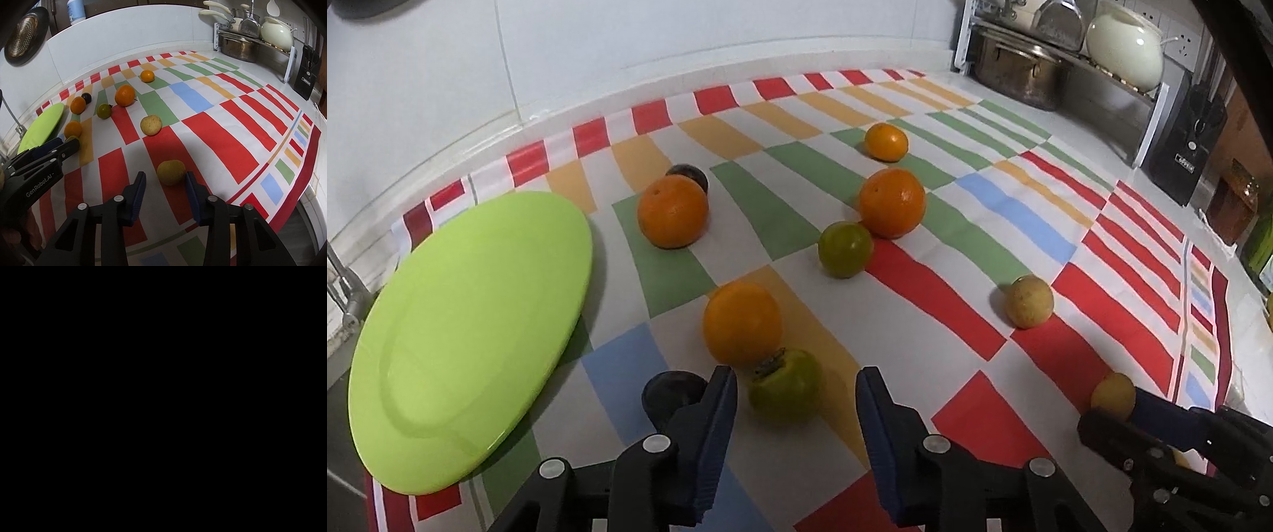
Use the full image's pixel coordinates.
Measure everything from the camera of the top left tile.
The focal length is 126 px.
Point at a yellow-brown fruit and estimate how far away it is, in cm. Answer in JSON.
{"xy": [171, 172], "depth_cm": 11.5}
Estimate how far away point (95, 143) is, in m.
0.17
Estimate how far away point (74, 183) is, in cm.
13.2
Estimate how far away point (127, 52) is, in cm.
37.5
